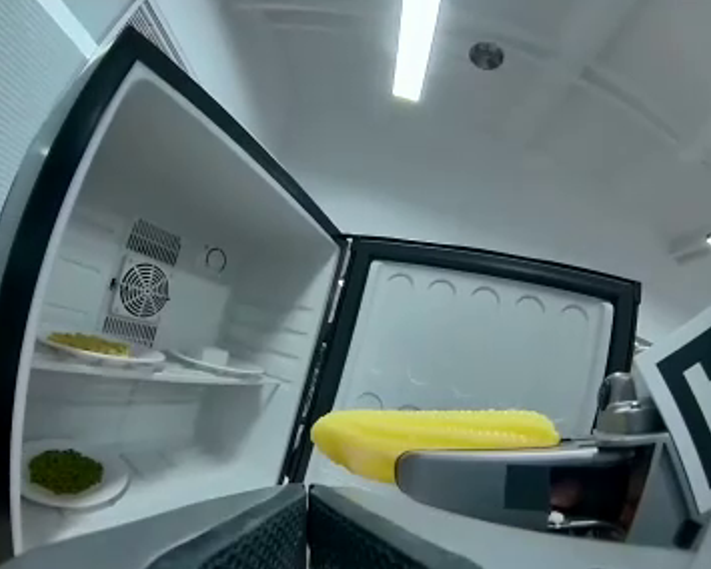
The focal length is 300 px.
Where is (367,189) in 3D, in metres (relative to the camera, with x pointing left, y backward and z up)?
(-0.129, -2.976, 0.931)

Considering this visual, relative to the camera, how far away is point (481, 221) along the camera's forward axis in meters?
2.781

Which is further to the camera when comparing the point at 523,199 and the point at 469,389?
the point at 523,199

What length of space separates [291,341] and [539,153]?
334.7 centimetres

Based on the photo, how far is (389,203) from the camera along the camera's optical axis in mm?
2917

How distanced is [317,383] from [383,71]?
301.7cm

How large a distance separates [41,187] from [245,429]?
0.442m

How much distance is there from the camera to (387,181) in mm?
2960

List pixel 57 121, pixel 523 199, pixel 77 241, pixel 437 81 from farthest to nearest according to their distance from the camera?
pixel 523 199
pixel 437 81
pixel 77 241
pixel 57 121

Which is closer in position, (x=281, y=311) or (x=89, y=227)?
(x=89, y=227)

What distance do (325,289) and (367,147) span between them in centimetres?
296.9

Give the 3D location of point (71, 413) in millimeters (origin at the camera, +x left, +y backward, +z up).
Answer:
(377, -271, -163)

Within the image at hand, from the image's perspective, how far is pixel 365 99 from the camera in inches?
116.47

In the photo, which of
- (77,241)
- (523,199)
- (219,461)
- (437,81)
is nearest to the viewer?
(77,241)

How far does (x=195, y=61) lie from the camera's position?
154.0 centimetres

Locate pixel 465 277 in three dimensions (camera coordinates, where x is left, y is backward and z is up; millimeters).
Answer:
(-152, -419, 12)

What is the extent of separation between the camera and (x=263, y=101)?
2.509 m

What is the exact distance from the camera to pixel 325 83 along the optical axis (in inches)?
110.23

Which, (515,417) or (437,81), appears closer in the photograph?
(515,417)

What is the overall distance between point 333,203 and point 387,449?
2996 mm

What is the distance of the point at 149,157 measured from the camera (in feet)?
0.909

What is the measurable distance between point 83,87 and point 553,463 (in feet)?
1.081

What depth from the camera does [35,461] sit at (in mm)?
185
